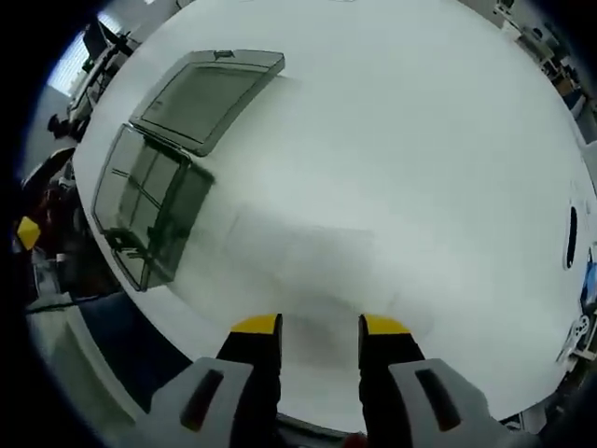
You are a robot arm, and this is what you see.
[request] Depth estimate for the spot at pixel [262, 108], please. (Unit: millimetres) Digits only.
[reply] 154
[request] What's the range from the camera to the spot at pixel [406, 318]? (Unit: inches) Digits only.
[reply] 5.3
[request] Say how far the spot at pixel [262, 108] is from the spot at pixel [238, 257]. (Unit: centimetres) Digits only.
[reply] 13.4
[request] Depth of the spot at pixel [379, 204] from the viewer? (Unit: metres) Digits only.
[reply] 0.141
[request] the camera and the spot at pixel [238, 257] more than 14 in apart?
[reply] no
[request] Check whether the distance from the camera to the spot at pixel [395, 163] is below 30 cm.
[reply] yes
